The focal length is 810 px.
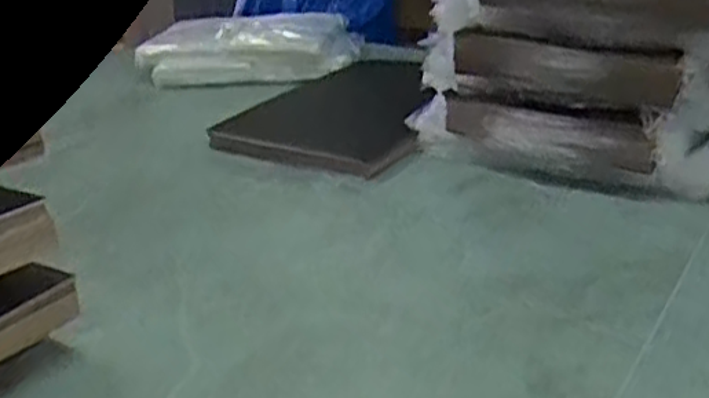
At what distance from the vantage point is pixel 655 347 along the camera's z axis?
624mm

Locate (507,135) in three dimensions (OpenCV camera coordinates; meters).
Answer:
(0.178, -0.074, 0.938)

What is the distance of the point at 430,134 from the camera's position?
1.017 metres

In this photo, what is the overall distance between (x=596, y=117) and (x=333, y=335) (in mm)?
377

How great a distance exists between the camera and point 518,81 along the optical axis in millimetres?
890

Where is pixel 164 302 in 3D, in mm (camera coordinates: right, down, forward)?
(-170, 93, 730)

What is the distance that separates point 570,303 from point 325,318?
8.22 inches

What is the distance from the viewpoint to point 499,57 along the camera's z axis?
896mm

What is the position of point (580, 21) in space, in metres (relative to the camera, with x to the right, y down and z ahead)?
(0.239, -0.188, 0.853)

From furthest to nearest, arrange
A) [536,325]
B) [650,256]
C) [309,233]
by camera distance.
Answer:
[309,233] > [650,256] > [536,325]

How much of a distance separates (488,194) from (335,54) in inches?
25.25

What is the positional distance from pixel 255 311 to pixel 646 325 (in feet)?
1.065

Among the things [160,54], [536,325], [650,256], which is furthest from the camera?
[160,54]

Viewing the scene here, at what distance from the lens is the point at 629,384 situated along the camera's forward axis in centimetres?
57.8

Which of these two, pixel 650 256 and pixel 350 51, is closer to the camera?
pixel 650 256

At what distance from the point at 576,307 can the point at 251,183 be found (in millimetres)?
458

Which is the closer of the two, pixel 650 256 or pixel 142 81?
pixel 650 256

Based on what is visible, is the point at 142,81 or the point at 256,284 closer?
the point at 256,284

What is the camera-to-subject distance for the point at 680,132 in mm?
817

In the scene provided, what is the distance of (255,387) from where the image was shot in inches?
23.89

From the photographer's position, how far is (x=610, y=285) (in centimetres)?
69.6

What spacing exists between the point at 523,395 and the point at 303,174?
0.502 m

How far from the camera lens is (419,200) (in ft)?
2.827
